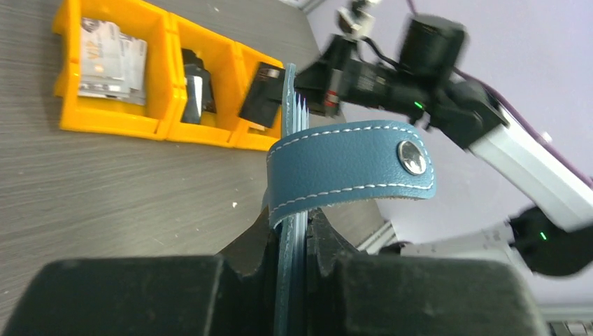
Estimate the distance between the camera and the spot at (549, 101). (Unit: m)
around 0.657 metres
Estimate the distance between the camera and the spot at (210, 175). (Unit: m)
around 0.489 metres
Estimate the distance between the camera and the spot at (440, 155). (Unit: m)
around 0.802 metres
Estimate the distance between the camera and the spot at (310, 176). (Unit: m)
around 0.088 metres
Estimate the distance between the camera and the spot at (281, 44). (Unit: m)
around 0.786 metres
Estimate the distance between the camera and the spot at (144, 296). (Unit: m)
around 0.032 metres
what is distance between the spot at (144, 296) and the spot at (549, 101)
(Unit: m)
around 0.865 metres
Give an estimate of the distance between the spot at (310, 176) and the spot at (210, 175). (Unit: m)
around 0.426 metres
